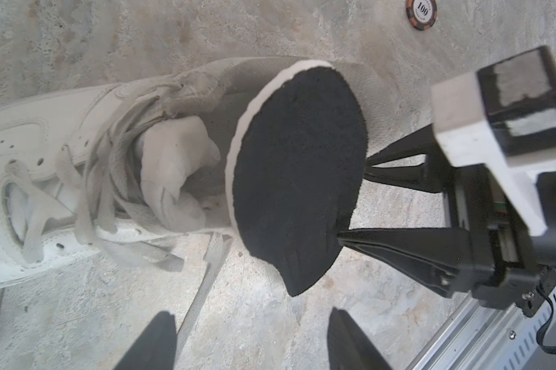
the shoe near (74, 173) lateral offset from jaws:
left by 7.9 centimetres
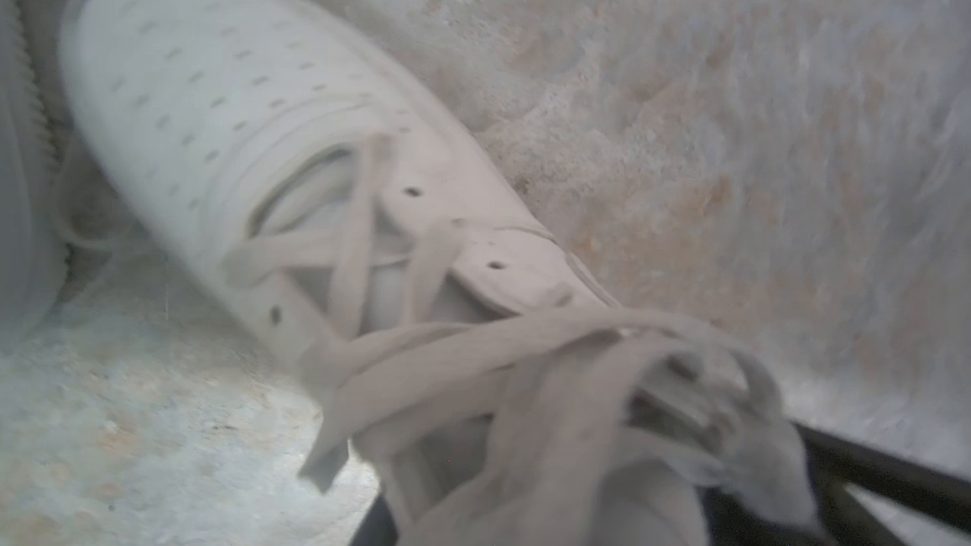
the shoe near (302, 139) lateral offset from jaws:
left by 3.5 centimetres
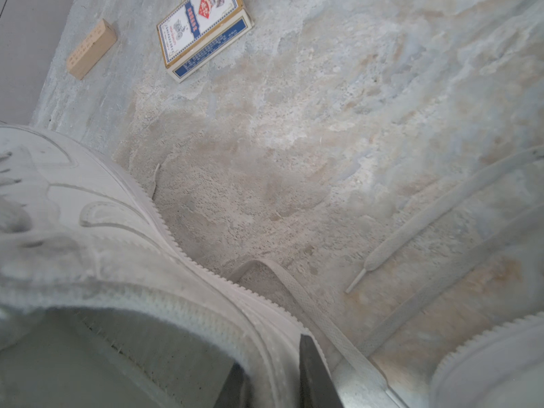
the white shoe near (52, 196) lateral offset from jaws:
left by 9.2 centimetres
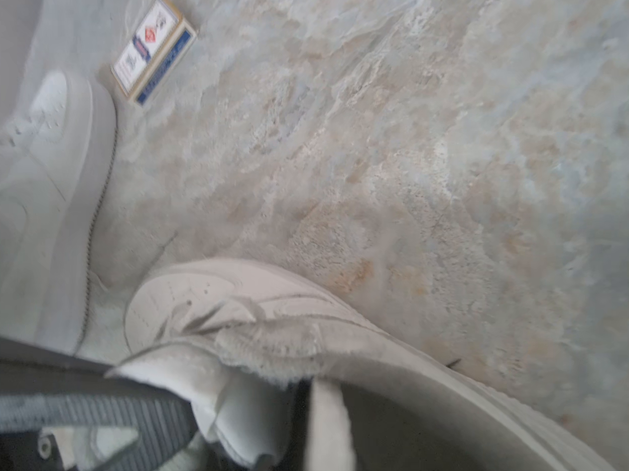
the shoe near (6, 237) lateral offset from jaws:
left by 24.6 centimetres
